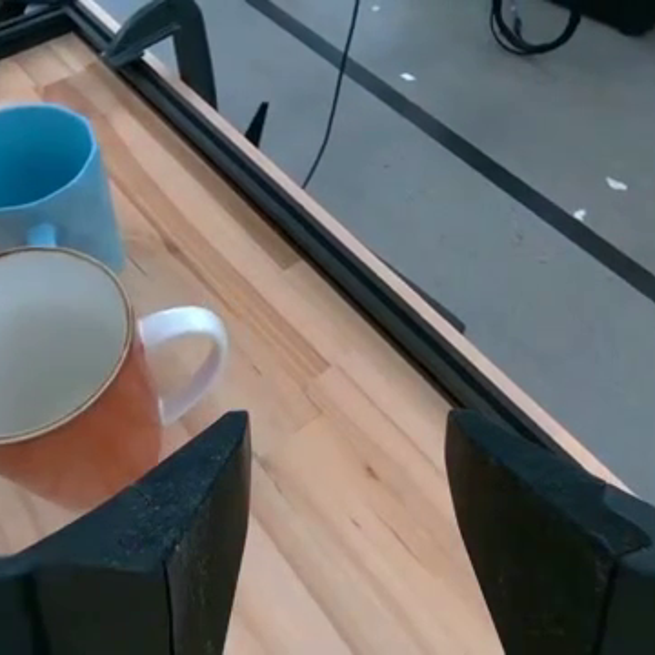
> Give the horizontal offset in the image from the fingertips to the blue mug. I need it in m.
0.192 metres to the left
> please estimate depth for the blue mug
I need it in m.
Approx. 0.372 metres
